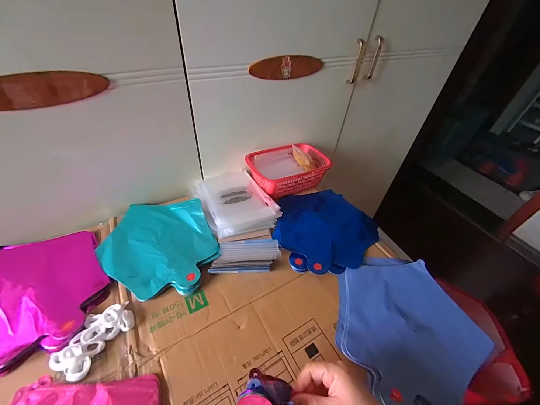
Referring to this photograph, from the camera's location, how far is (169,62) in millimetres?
677

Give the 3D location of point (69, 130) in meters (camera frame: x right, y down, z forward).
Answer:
(-0.449, -0.162, 0.539)

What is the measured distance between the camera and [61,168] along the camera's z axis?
1.731ft

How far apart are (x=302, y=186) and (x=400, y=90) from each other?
2.368 ft

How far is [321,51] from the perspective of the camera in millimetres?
695

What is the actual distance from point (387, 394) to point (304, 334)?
0.135m

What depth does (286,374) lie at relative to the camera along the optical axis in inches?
14.14

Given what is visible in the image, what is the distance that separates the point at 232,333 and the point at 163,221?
0.952ft

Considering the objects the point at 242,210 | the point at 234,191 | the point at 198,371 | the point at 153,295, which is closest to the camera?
the point at 198,371

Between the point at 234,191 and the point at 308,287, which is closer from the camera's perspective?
the point at 308,287

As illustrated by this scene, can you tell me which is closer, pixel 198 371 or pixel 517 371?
pixel 198 371

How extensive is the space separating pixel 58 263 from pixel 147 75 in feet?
1.650

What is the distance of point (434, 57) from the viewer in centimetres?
77.8

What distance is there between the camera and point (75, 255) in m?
0.472

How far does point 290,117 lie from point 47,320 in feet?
2.396

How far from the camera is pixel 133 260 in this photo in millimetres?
467

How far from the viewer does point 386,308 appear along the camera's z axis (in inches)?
17.15

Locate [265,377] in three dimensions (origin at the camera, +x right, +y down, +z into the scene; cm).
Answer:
(-0.6, 20.1, 27.7)

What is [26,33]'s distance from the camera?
515 mm

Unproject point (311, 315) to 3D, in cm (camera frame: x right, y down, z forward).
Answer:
(7.2, 19.9, 42.3)

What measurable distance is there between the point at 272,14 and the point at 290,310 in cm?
75.6

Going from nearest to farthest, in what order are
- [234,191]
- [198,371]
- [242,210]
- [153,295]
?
[198,371], [153,295], [242,210], [234,191]

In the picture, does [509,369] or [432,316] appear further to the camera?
[509,369]
